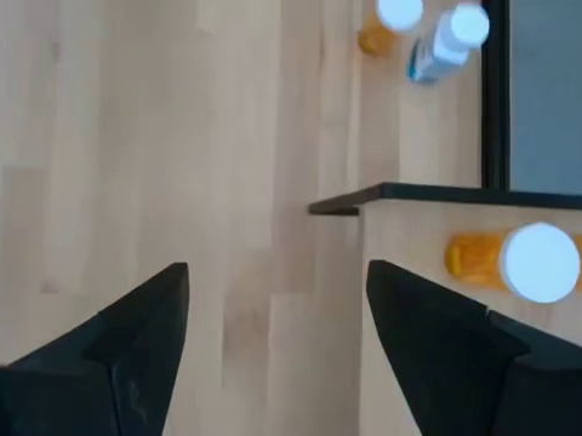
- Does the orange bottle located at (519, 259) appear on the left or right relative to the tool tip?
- Right.
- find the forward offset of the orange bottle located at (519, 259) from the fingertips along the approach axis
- About 9.9cm.
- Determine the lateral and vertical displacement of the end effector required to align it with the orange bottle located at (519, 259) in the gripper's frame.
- Right: 14.1cm, down: 4.4cm.
